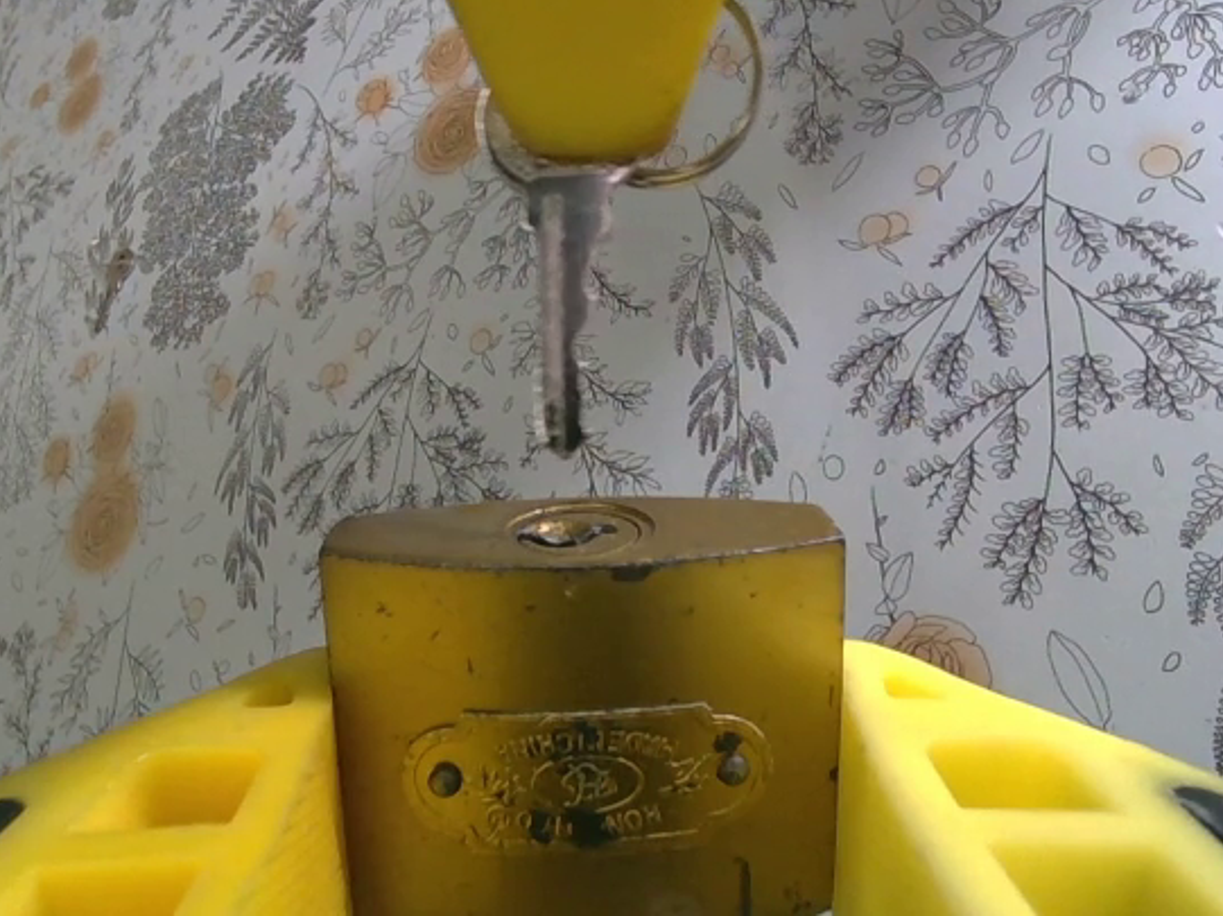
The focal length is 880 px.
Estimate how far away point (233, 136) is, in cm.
42.4
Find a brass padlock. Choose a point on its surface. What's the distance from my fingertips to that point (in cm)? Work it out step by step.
Where the fingertips would meet: pixel (596, 697), depth: about 9.4 cm
Brass padlock: pixel (584, 690), depth: about 7.5 cm
Ahead = object depth - fingertip depth = 7.5 - 9.4 = -1.9 cm
Right of the fingertips: about -0.1 cm
Down from the fingertips: about -0.7 cm
Total distance = sqrt(ahead^2 + right^2 + down^2) = sqrt((-1.9)^2 + (-0.1)^2 + (-0.7)^2) = 2.0 cm
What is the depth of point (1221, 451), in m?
0.190
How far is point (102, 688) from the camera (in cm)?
33.5
